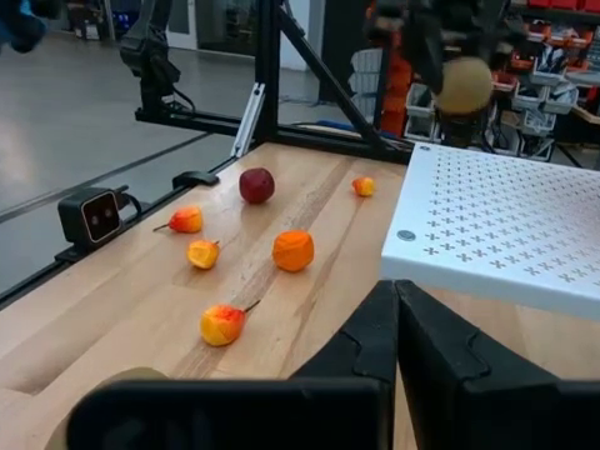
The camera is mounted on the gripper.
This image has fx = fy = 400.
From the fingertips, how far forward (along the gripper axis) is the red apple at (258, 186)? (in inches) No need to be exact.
Roughly 16 in.
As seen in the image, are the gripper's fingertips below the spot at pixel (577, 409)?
No.
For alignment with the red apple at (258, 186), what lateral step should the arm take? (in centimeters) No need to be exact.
It's 14 cm to the left.
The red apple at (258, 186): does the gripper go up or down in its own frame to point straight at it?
You'd move down.
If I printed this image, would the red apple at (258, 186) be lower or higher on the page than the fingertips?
In the image, the red apple at (258, 186) appears higher than the fingertips.
